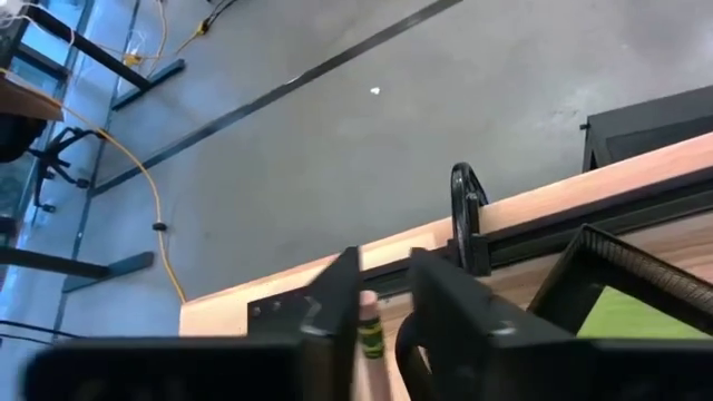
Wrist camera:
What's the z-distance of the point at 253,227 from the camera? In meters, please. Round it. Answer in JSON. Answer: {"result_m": 1.6}
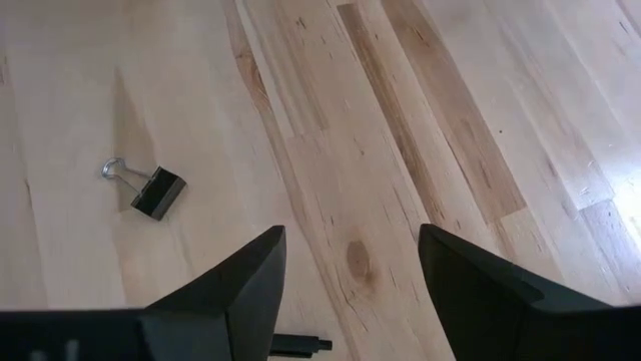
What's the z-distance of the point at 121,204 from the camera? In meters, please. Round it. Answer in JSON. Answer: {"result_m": 0.2}
